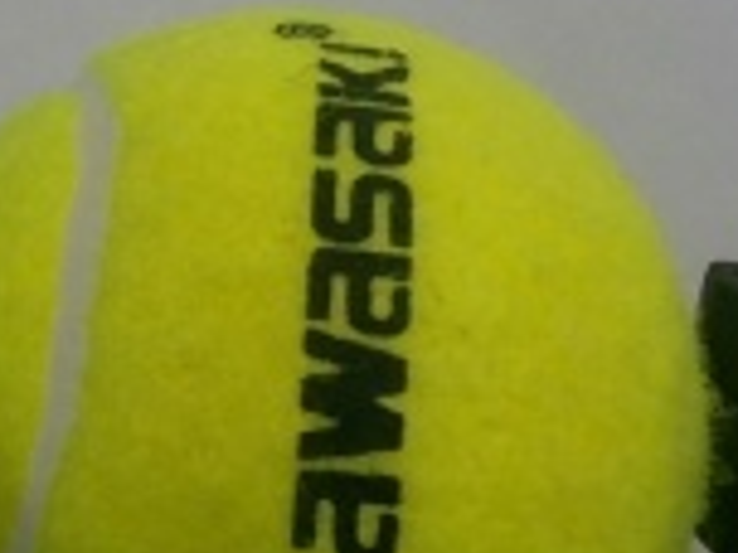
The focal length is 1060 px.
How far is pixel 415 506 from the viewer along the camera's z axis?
6.3 cm

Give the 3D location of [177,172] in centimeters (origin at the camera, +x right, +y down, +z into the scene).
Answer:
(-1.2, -0.7, 6.7)

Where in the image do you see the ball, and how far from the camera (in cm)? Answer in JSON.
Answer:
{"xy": [288, 429], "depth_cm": 6.2}

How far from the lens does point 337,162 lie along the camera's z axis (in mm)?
68

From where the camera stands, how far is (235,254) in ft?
0.212

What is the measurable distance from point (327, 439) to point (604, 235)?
0.080 ft

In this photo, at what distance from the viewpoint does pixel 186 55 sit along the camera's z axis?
0.075 m

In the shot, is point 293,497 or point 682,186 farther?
point 682,186

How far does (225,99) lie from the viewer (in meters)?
0.070

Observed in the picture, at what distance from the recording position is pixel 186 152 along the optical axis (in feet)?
0.223

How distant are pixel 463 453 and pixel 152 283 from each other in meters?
0.021

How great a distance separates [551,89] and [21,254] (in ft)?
0.336

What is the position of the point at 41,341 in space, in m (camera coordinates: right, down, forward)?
(-0.020, 0.004, 0.064)

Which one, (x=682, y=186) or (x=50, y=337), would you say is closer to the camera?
(x=50, y=337)

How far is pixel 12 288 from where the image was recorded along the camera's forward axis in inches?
2.59

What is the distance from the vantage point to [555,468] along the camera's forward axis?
0.218 feet
